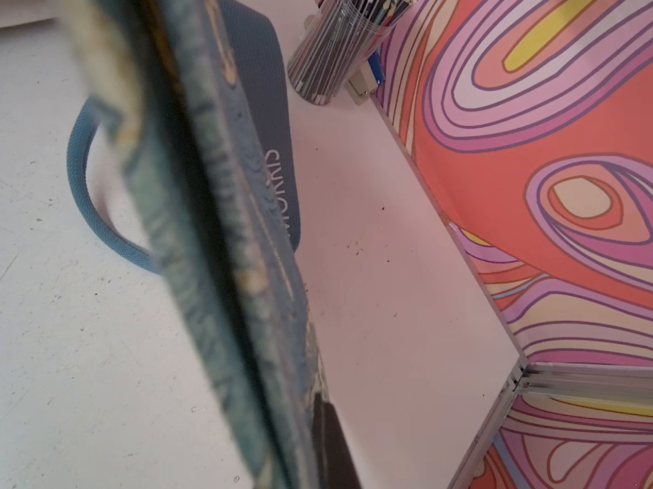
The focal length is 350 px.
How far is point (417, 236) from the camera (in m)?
0.54
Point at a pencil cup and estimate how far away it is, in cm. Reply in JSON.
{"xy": [342, 38], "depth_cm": 41.9}
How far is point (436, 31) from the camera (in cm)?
50.3
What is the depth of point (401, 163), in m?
0.57
